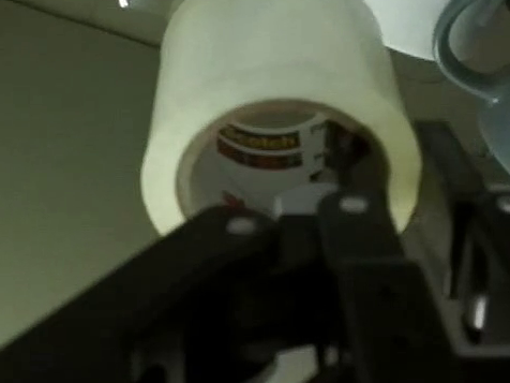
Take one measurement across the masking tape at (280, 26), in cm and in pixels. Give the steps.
True size ≈ 5.2 cm
Edges: (153, 100), (401, 96)
Size in the image = √((401 - 153)² + (100 - 96)²) = 248 px
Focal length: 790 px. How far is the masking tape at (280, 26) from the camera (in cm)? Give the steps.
Depth = focal length · true size / size in the image = 790 · 5.2 / 248 = 16.6 cm
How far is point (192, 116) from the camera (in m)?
0.156
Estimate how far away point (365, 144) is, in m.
0.154
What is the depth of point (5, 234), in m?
0.397
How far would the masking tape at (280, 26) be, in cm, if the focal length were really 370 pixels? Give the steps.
Depth = focal length · true size / size in the image = 370 · 5.2 / 248 = 7.8 cm
